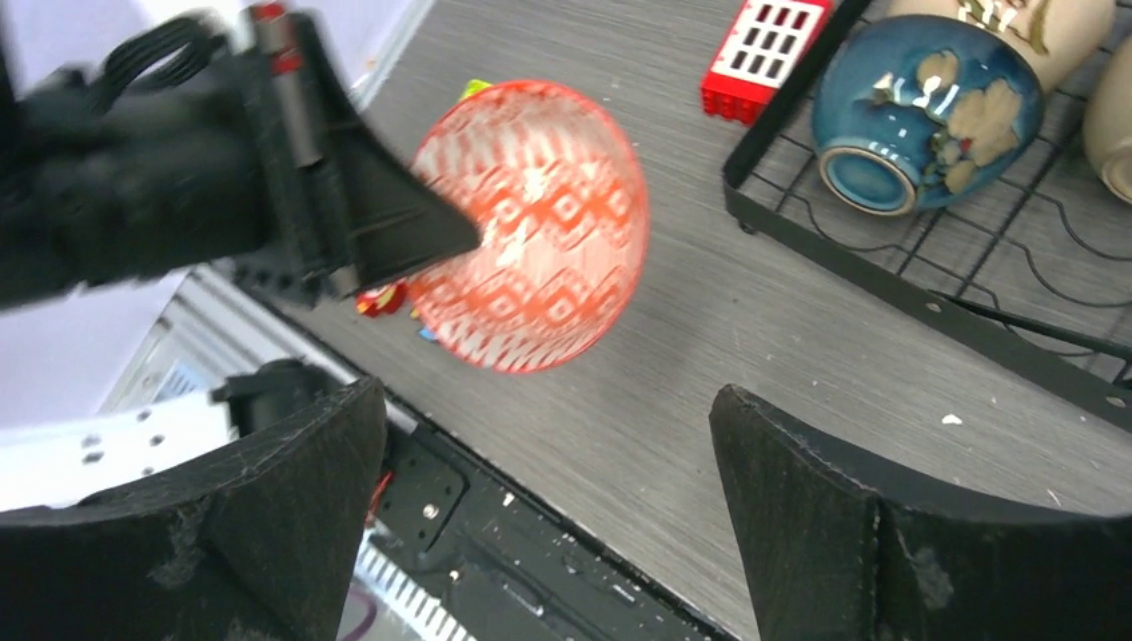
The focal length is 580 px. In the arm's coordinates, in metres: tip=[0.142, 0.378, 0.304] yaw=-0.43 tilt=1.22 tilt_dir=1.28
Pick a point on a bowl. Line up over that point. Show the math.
Bowl: pixel (525, 156)
Where the gripper would land: (693, 475)
Offset right in the image ≈ -0.038 m
Offset up in the image ≈ 0.127 m
Image right, in the arm's axes = (cos(yaw), sin(yaw)) = (cos(-0.43), sin(-0.43)) = (0.909, -0.417)
Image up, in the arm's axes = (-sin(yaw), cos(yaw)) = (0.417, 0.909)
Move = offset right × image right + offset up × image up = -0.038 × (0.909, -0.417) + 0.127 × (0.417, 0.909) = (0.018, 0.131) m
Target = tip + move = (0.142, 0.378) + (0.018, 0.131) = (0.160, 0.509) m
Distance to move = √(0.018² + 0.131²) = 0.132 m
Lined up before the move (within 0.02 m)? 0.132 ≥ 0.02, so no
